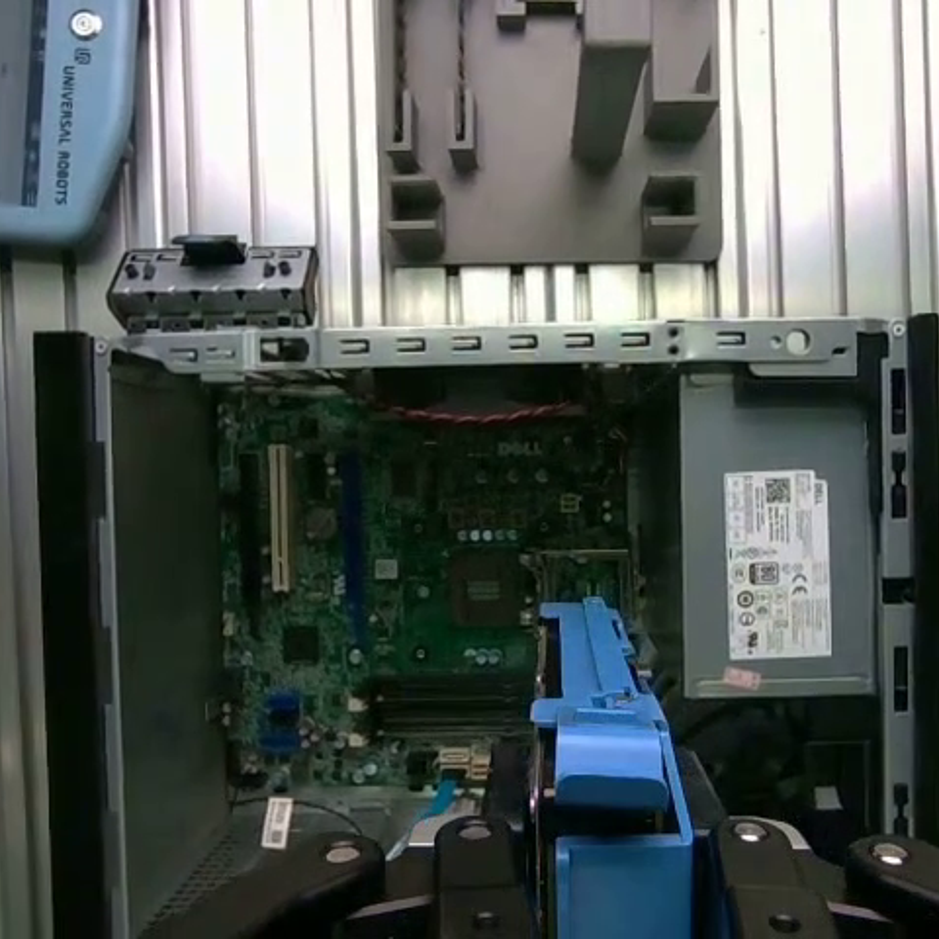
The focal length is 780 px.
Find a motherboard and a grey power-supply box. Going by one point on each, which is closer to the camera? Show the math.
Motherboard: pixel (435, 568), depth ≈ 46.2 cm
Grey power-supply box: pixel (785, 568), depth ≈ 32.0 cm
Comparison: 32.0 < 46.2
Closer to the camera: grey power-supply box
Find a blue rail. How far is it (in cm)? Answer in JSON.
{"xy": [599, 752], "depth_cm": 12.3}
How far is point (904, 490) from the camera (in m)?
0.31
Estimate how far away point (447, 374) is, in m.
0.32
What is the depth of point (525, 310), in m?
0.48
